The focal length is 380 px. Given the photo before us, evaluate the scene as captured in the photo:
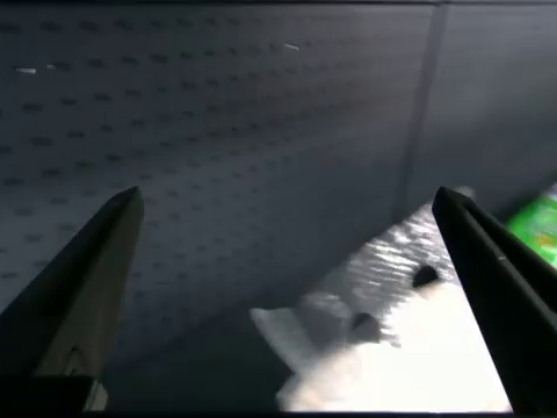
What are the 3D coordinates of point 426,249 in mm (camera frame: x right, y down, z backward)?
(86, 23, -222)

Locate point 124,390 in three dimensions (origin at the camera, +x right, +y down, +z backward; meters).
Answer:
(-0.165, 0.196, -0.396)

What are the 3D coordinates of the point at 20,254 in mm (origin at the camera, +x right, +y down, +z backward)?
(-213, 38, -301)

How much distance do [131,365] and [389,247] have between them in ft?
1.044

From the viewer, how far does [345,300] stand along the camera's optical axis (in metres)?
0.206

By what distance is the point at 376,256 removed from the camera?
220mm

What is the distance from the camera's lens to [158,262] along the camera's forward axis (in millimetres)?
381

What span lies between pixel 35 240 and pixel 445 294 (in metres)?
0.310

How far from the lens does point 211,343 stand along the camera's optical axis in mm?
449

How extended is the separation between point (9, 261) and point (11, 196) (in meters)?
0.058

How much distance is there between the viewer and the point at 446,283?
21.8 centimetres

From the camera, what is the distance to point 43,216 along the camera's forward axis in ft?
0.988

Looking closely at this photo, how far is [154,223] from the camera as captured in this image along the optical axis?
364 millimetres

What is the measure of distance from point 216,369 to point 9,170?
29.9 centimetres

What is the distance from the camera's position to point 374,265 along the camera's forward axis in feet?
0.711

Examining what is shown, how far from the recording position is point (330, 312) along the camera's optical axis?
0.204 m
